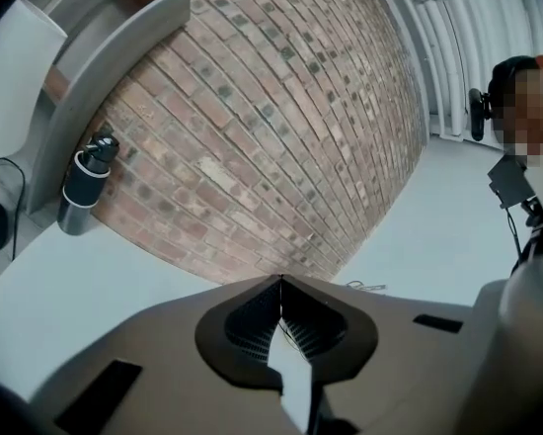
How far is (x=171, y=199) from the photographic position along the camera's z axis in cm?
37.2

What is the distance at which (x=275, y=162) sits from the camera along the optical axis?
442mm

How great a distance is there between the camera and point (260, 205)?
1.600ft

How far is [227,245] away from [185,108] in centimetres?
42.9

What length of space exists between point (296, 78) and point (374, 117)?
43.6cm

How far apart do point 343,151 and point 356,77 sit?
12.65 inches

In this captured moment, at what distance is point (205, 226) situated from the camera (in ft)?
1.469

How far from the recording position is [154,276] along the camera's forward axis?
0.365 metres

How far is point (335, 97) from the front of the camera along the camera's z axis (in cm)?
40.6

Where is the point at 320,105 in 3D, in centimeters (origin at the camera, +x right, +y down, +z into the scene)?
(16.0, -37.2, 40.3)

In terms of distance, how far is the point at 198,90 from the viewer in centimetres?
27.5

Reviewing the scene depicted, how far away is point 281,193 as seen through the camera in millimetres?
500

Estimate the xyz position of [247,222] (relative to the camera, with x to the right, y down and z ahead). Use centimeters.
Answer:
(-8.1, 1.9, 50.1)

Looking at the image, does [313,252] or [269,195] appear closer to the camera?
[269,195]

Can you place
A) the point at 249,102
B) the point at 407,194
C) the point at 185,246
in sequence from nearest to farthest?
the point at 249,102 < the point at 185,246 < the point at 407,194

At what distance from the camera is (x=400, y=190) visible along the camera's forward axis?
0.890 meters

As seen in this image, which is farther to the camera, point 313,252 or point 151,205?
point 313,252

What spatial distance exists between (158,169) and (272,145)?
32.3cm

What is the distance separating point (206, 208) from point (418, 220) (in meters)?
1.234

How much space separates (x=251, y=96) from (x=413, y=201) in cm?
122.1

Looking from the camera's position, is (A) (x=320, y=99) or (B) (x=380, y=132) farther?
(B) (x=380, y=132)

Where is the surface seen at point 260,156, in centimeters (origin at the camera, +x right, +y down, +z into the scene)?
(-3.4, -17.7, 41.5)

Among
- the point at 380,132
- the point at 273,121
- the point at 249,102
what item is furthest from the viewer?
the point at 380,132
